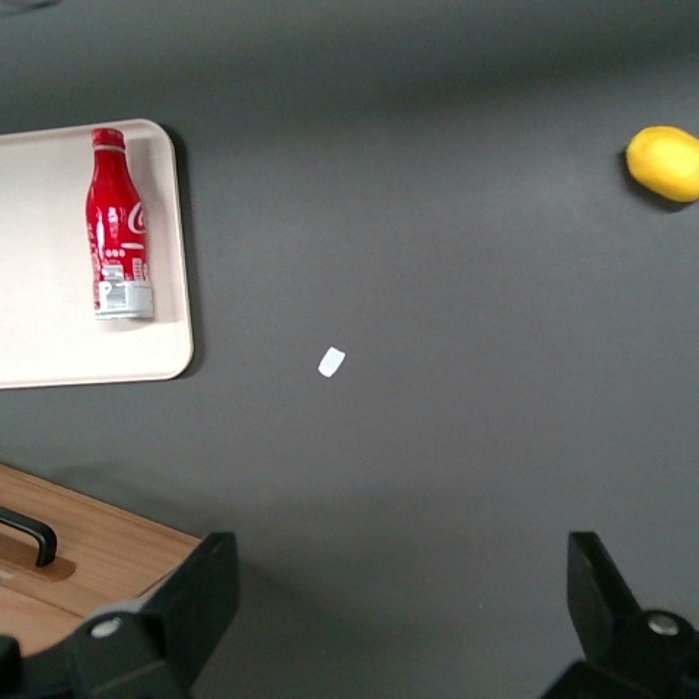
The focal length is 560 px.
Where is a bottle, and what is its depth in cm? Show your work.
Location: (123, 290)
Edges: (107, 129), (124, 316)
Apparent size = sqrt((124 - 107)**2 + (316 - 129)**2) = 188 px
Real size ~ 18.2 cm
Distance = focal length * real size / apparent size = 560 * 18.2 / 188 = 54.2 cm
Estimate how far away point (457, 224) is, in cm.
54.2
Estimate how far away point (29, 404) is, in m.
0.597
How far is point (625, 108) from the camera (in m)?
0.518
